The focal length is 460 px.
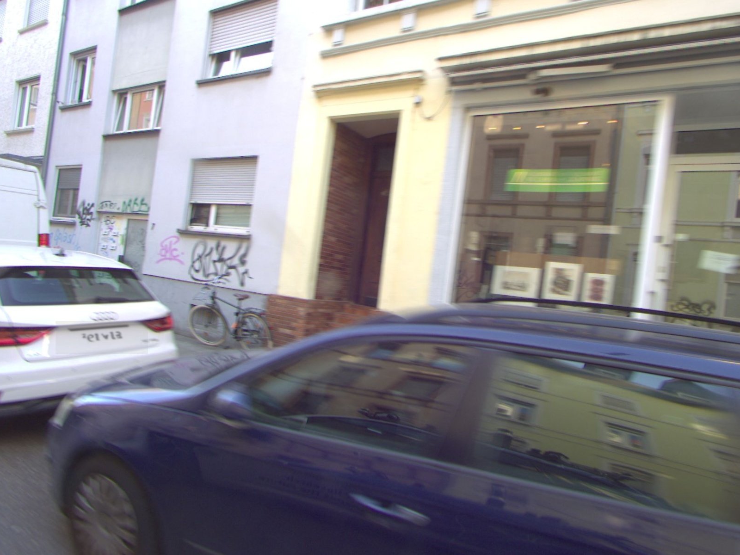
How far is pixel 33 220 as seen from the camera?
7042 millimetres

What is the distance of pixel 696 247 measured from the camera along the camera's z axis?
28.2 feet

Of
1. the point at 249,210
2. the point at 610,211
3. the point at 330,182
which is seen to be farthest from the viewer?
the point at 610,211

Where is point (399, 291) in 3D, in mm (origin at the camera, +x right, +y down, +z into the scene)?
(390, 180, 6031)

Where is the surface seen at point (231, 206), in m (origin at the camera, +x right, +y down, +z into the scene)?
(-2.44, -1.19, 8.13)

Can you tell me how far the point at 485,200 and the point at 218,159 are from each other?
499cm

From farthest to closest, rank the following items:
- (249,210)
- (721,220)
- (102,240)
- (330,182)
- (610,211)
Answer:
(102,240)
(610,211)
(721,220)
(249,210)
(330,182)

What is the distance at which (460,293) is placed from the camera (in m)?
6.21

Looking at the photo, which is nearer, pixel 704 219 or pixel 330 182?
pixel 330 182

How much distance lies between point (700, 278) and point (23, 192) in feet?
38.4

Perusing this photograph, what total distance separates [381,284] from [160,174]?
4921 mm

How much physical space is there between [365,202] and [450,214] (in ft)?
7.47

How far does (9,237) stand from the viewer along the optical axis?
6.80 metres

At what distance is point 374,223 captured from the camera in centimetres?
775

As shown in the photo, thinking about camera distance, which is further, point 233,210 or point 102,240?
point 102,240

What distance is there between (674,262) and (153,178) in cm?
894

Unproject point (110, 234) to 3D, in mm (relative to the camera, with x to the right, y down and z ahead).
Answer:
(-5603, -891, 10049)

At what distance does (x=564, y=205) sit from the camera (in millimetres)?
10122

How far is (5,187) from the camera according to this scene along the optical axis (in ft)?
22.3

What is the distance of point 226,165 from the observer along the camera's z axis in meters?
8.16

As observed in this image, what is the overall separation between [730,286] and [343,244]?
7395mm

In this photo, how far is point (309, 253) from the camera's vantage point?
686 centimetres

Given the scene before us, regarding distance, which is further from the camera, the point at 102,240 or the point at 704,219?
the point at 102,240
